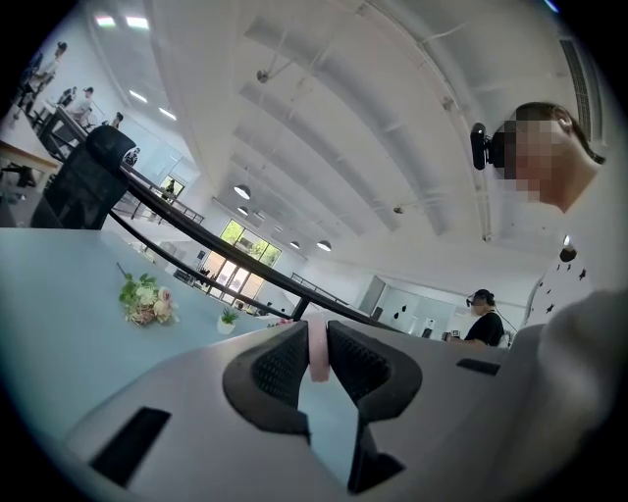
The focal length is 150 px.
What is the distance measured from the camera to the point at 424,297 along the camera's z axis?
4.240m

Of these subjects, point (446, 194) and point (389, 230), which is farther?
point (389, 230)

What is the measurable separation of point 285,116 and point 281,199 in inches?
126.13

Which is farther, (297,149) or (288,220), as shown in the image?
(288,220)

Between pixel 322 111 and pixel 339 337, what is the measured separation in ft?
11.082

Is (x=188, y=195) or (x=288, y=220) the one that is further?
(x=288, y=220)

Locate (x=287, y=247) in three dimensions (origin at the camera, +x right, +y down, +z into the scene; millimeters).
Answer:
(-1235, -81, 6651)

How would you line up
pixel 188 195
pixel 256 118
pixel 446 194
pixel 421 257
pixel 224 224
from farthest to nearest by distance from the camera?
pixel 224 224 → pixel 188 195 → pixel 421 257 → pixel 256 118 → pixel 446 194

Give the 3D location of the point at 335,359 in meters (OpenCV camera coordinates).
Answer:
(0.014, 0.076, 0.088)

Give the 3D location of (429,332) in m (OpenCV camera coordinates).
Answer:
(2.320, 1.706, 2.347)

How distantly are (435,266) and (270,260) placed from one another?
591.4 cm

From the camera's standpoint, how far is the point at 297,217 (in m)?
6.379

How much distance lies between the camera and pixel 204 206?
5350 millimetres

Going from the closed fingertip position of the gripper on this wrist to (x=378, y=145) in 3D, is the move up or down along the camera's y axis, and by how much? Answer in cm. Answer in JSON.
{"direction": "up", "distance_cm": 184.7}

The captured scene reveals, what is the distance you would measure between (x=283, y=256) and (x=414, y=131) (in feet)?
19.872

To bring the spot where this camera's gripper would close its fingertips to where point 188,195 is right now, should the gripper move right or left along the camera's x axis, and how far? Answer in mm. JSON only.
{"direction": "left", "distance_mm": 4203}

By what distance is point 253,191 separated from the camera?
5770 millimetres

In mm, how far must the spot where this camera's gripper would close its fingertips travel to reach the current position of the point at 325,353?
27

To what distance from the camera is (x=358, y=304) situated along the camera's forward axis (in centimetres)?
459.1

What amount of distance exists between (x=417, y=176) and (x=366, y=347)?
133.03 inches

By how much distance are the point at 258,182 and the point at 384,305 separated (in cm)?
663.4

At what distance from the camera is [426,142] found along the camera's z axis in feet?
5.667

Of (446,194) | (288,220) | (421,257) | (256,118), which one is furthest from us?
(288,220)

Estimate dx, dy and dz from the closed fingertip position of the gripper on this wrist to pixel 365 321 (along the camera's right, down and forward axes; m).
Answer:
(0.464, 0.624, 1.169)

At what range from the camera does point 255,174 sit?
4.771 metres

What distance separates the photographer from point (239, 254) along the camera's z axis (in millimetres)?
772

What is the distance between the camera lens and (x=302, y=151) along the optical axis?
330.9cm
